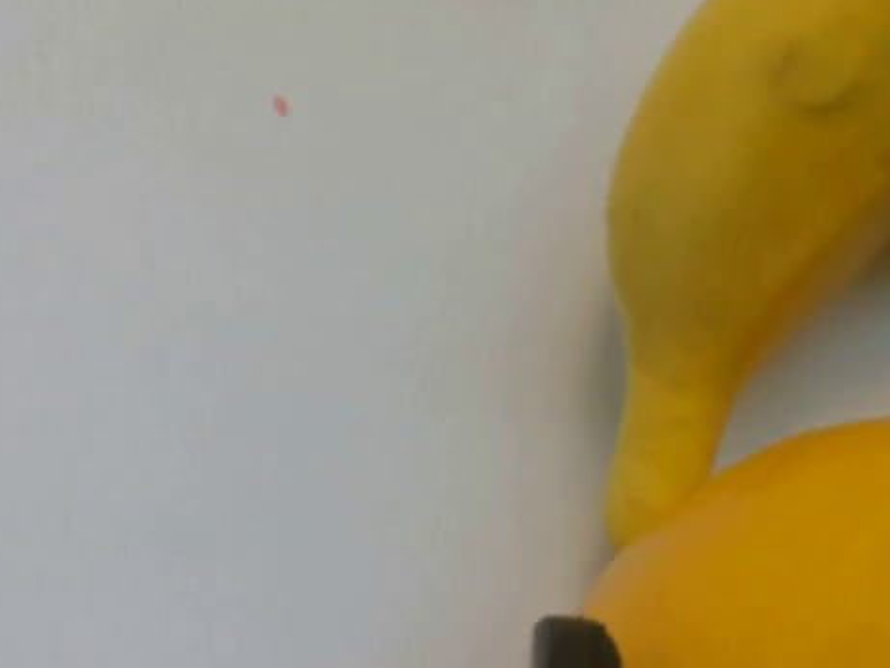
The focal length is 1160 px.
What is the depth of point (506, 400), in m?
0.191
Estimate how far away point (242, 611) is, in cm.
21.8
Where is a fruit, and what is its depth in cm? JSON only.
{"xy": [802, 117], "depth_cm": 12.5}
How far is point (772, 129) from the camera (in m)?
0.126
